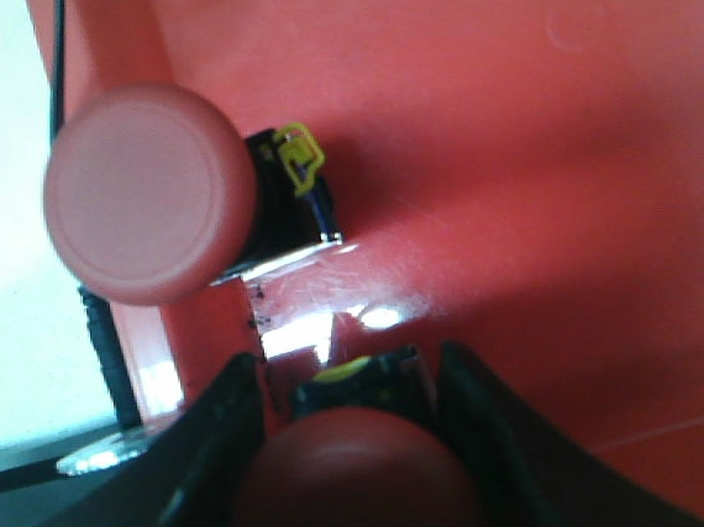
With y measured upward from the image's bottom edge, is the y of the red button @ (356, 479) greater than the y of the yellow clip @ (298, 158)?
no
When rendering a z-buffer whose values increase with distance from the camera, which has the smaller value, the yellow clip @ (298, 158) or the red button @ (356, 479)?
the red button
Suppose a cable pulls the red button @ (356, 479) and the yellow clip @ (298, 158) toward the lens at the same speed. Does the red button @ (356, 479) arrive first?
yes
